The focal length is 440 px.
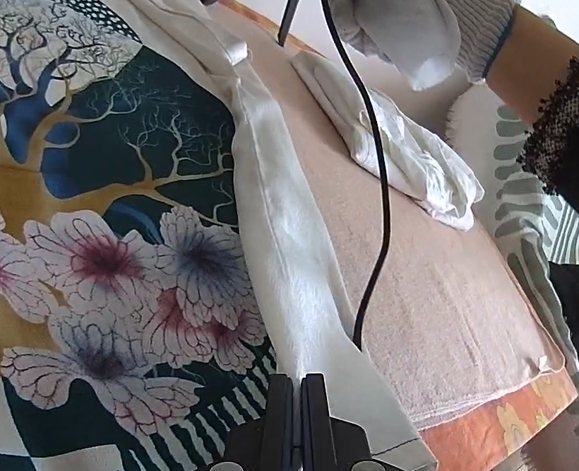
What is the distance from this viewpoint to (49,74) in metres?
0.185

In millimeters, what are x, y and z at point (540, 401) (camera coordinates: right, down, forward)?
(260, 166, 370)

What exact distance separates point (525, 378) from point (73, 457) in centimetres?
41.0

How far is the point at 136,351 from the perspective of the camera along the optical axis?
129 mm

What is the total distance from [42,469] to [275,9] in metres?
0.676

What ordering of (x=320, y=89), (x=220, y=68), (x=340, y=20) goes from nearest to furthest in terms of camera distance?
1. (x=340, y=20)
2. (x=220, y=68)
3. (x=320, y=89)

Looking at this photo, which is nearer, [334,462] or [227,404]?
[334,462]

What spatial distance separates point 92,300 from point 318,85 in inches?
15.17

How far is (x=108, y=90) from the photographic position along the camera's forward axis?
206 millimetres

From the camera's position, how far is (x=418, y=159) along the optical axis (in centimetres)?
43.4

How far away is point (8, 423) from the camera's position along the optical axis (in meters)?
0.085

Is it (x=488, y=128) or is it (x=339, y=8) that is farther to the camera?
(x=488, y=128)

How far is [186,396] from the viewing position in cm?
13.0

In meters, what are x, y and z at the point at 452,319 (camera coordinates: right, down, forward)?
(0.129, 0.065, 0.322)

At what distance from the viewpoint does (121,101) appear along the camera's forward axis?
0.682 ft

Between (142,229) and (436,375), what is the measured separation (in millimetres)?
193

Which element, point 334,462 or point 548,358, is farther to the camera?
point 548,358

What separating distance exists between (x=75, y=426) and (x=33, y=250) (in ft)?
0.193

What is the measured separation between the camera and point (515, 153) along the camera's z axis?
782mm

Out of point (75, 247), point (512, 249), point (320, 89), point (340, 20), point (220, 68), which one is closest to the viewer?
point (75, 247)

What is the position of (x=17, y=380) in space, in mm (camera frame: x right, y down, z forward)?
(-73, 37, 94)

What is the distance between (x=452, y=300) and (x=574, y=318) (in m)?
0.482

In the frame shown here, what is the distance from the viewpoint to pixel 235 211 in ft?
0.706
